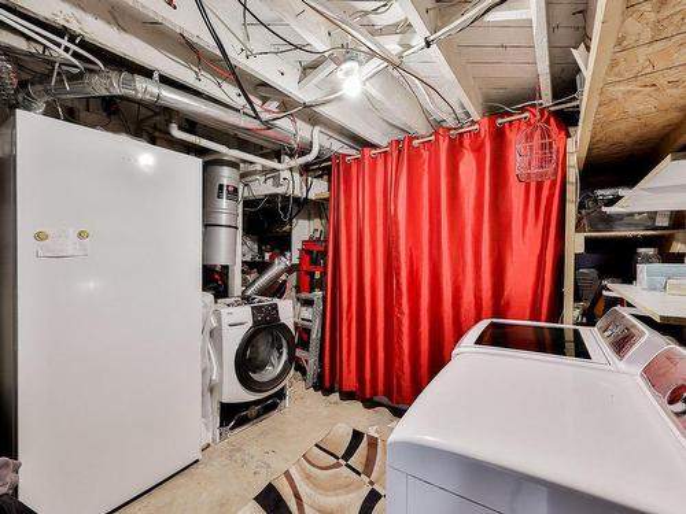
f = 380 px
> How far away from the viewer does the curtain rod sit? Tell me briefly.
I'd estimate 2.5 m.
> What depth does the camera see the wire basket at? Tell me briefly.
That's 2.2 m.
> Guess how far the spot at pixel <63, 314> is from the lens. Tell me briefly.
About 1.8 m.
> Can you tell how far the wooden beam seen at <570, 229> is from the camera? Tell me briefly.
Close to 2.2 m.
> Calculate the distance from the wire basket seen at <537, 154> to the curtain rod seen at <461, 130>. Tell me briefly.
About 0.5 m.
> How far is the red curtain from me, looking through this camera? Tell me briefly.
The red curtain sits about 2.6 m away.
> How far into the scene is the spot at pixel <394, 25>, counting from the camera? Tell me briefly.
1.8 m from the camera.
